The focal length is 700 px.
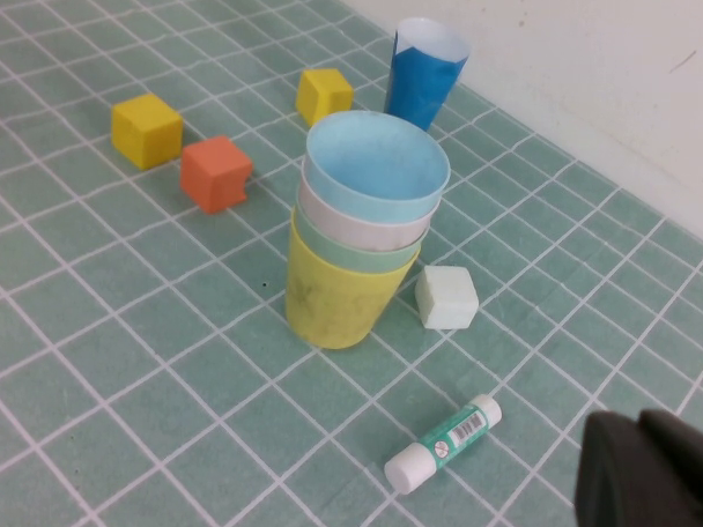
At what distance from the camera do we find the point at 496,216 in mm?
617

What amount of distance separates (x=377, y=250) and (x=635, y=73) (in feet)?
1.280

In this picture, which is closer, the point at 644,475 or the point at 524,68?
the point at 644,475

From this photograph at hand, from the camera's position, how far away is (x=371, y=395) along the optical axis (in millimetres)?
461

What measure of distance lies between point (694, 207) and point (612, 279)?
0.134 meters

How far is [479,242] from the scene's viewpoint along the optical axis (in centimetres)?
58.9

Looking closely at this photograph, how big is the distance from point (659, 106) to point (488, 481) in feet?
1.293

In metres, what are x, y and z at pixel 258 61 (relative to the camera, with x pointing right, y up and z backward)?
(-0.091, 0.198, -0.688)

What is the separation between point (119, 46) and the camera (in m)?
0.651

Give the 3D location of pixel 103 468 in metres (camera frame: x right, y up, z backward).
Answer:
(-0.137, -0.114, -0.389)

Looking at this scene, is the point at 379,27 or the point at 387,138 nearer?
the point at 387,138

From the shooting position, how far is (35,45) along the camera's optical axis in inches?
24.54

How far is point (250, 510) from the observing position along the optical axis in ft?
1.287

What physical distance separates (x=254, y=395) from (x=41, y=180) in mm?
235

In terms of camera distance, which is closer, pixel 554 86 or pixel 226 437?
pixel 226 437

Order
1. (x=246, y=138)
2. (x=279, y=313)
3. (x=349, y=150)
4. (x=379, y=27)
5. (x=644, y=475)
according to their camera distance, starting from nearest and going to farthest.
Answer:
1. (x=644, y=475)
2. (x=349, y=150)
3. (x=279, y=313)
4. (x=246, y=138)
5. (x=379, y=27)

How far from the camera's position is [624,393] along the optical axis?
1.685 feet

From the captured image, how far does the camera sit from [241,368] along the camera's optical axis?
1.483 feet

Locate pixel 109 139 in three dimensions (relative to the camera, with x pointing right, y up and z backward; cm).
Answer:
(-19.5, 10.0, -56.5)

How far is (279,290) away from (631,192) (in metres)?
0.387

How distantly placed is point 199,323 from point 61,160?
18.3cm

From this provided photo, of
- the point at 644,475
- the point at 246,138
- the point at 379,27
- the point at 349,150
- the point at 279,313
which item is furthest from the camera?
the point at 379,27

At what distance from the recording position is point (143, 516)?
1.237 ft
